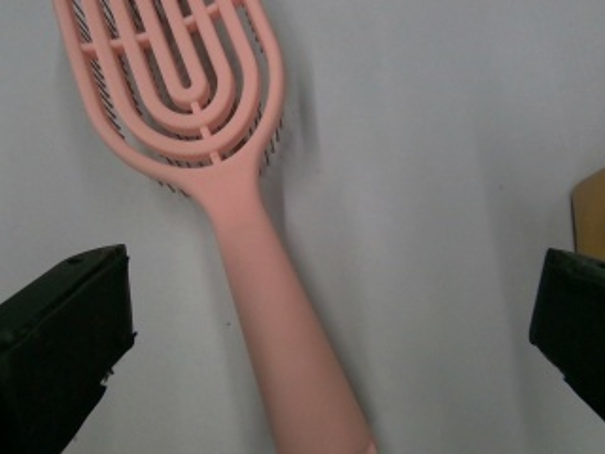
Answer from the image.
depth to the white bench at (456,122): 18.5 centimeters
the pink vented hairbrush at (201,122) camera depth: 14.6 centimeters
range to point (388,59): 19.0 centimeters
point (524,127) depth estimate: 18.6 centimeters
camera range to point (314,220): 17.0 centimeters
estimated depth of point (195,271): 16.2 centimeters
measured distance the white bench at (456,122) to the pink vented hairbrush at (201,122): 11.2 centimeters
